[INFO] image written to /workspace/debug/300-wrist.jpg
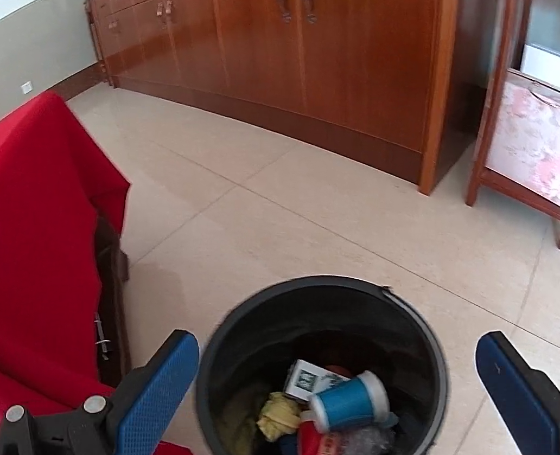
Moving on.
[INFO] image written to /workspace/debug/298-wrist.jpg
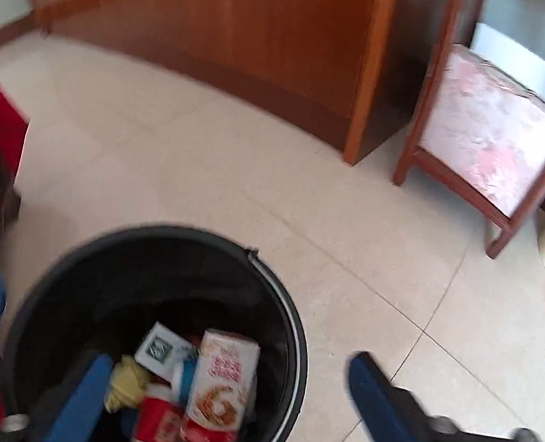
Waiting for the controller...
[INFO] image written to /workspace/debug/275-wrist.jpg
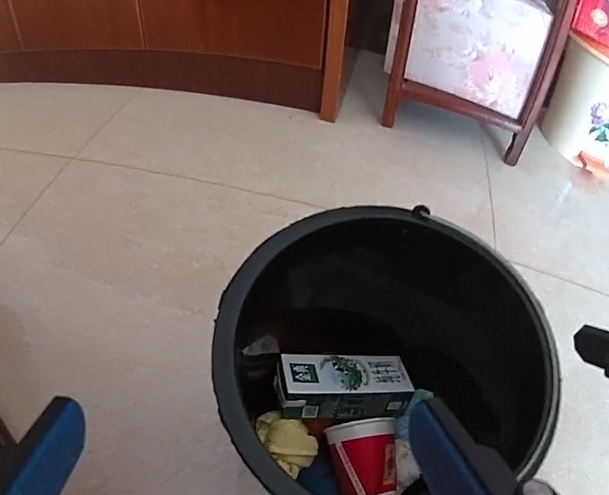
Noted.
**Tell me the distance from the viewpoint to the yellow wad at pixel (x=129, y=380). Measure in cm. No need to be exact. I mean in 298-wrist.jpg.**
33 centimetres

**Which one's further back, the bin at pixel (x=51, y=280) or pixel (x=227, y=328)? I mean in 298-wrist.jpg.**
Pixel (x=227, y=328)

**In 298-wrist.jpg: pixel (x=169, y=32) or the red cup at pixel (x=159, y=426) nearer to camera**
The red cup at pixel (x=159, y=426)

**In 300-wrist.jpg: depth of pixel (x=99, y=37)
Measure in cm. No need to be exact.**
187 centimetres

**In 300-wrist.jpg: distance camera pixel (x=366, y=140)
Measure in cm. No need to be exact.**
87 centimetres

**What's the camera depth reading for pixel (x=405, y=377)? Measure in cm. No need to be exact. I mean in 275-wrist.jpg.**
41 centimetres

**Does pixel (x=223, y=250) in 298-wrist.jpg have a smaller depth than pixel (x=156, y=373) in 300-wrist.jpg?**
No

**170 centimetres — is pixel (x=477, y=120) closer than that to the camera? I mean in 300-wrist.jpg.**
Yes

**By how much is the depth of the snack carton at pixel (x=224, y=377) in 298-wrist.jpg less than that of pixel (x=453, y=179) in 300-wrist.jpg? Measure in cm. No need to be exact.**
56 centimetres

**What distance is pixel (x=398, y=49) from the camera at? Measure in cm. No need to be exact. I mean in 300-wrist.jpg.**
63 centimetres

